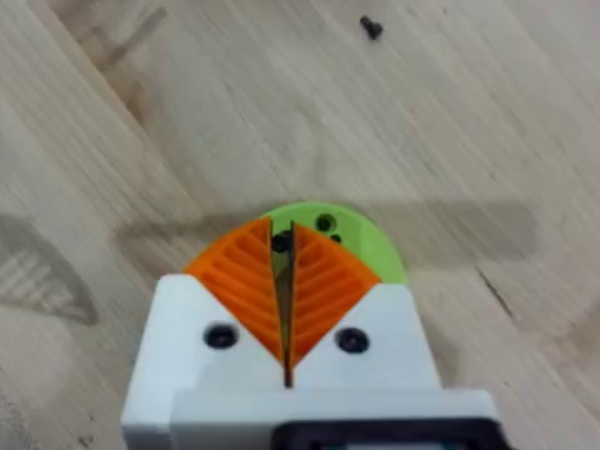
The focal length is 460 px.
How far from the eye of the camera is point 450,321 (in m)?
0.235

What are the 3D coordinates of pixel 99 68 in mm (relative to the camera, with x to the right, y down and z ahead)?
(-103, -81, 228)

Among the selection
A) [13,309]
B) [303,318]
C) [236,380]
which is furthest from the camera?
[13,309]

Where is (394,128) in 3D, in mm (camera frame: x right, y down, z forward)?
(48, -49, 235)

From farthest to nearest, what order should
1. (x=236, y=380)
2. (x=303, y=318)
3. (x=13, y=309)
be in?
(x=13, y=309) → (x=303, y=318) → (x=236, y=380)

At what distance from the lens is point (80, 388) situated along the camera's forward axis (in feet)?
0.740

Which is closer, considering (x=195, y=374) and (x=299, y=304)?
(x=195, y=374)

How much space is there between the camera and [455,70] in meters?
0.237

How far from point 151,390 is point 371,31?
0.649 feet

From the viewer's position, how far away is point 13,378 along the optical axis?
22.4cm

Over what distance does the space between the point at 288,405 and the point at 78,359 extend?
0.160 metres

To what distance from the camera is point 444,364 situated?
235 mm

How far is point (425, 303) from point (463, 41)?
0.135m

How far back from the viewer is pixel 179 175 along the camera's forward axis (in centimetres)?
23.0

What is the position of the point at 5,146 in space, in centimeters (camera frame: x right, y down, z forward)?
(-15.1, -4.0, 22.6)

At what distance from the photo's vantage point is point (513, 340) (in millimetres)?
237

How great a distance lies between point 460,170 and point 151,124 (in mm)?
159

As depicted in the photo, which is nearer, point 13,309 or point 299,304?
point 299,304

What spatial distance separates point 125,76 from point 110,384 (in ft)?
0.514

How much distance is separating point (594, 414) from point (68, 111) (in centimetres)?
30.7

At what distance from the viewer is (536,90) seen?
0.239 metres

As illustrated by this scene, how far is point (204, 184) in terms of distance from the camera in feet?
0.755

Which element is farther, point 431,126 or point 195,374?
point 431,126
